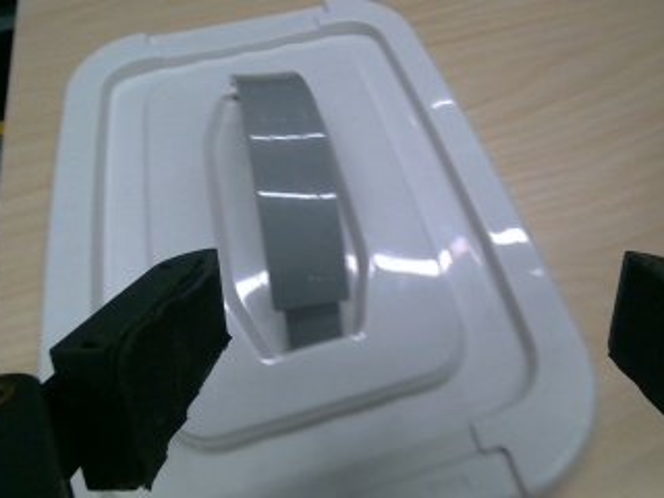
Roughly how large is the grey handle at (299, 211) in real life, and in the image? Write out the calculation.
True size ≈ 9.4 cm
Opposite edges: (277, 74), (321, 341)
Apparent size = sqrt((321 - 277)^2 + (341 - 74)^2) = 271 px
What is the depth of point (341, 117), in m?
0.200
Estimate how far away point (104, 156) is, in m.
0.190
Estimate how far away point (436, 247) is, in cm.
16.7
